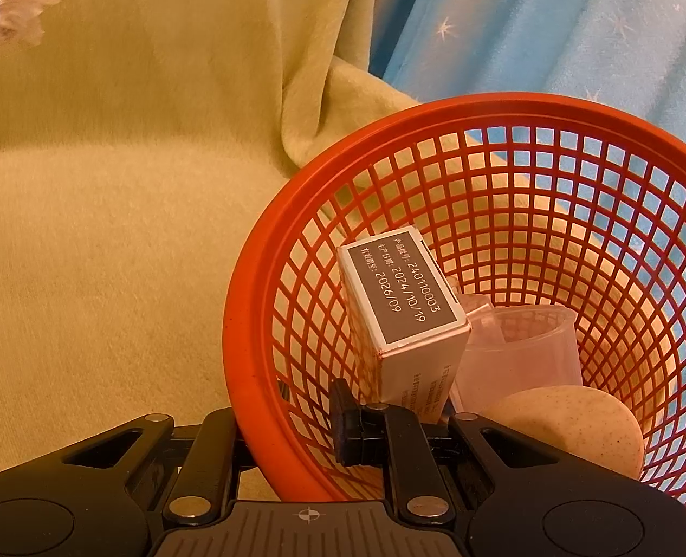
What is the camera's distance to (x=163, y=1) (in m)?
0.323

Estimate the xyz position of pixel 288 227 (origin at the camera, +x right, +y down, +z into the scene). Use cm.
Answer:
(-1.8, -1.8, 13.7)

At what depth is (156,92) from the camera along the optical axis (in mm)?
375

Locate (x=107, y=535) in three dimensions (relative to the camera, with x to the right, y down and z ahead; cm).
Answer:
(-3.3, 3.7, 4.2)

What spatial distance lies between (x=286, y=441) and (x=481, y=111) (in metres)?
0.143

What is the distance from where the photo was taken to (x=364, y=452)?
0.087 meters

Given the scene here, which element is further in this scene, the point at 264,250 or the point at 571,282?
the point at 571,282

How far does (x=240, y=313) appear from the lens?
10.9cm

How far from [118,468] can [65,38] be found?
1.399 ft

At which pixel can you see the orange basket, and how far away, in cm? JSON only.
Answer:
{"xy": [516, 104], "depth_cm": 14.7}

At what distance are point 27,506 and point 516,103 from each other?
195mm

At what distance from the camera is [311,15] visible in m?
0.449

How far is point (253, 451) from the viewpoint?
0.082 meters

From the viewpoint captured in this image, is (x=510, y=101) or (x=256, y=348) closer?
(x=256, y=348)

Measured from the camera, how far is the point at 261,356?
10.2 cm

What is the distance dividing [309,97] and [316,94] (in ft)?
0.033

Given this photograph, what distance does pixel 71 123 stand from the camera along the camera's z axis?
33.6 cm

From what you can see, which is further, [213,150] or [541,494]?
[213,150]
